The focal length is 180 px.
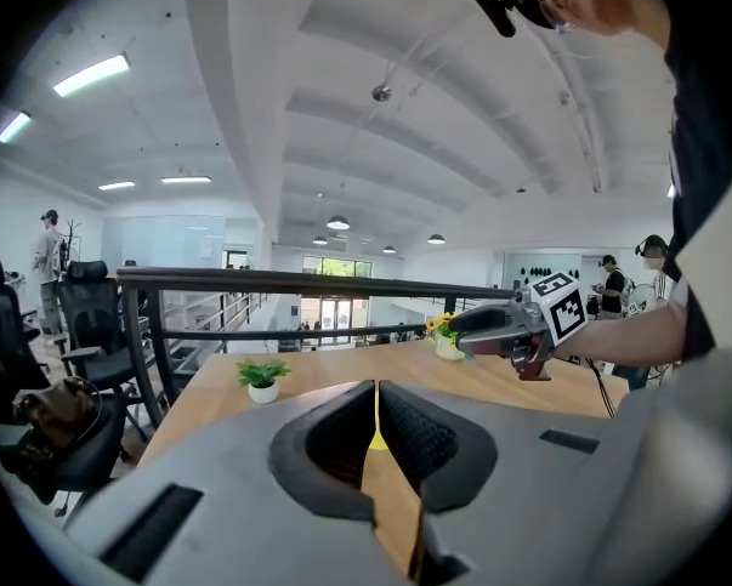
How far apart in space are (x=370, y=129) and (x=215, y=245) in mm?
4426

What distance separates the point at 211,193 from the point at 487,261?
794.5 centimetres

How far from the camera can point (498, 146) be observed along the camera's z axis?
2414mm

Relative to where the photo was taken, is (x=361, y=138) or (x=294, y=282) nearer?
(x=294, y=282)

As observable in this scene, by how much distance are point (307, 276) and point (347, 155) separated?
398.6 cm

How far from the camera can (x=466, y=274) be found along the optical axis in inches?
210.39

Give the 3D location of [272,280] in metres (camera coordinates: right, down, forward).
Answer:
(-0.333, -0.043, 0.617)

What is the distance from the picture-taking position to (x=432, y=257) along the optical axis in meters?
6.19

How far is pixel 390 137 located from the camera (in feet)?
8.96

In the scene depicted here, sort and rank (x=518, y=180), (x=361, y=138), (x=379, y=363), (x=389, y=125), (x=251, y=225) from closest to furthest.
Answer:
1. (x=379, y=363)
2. (x=389, y=125)
3. (x=361, y=138)
4. (x=518, y=180)
5. (x=251, y=225)

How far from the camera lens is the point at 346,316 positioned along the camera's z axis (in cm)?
707.1

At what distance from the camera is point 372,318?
698.0 cm

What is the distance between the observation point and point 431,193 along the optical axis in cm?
463.4

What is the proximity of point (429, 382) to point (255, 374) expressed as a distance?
416mm

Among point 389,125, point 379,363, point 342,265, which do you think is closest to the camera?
point 379,363

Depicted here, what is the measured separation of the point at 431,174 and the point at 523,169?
2147 mm

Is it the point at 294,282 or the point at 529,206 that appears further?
the point at 529,206

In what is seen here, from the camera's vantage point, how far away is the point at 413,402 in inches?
3.10

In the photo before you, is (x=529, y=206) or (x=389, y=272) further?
(x=389, y=272)

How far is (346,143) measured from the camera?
305.2 cm

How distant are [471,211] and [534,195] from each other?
1.92 meters

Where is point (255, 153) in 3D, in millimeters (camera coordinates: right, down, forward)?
(-1235, -1540, 1576)

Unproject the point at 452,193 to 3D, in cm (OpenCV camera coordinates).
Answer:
(242.0, -283.1, 452.4)
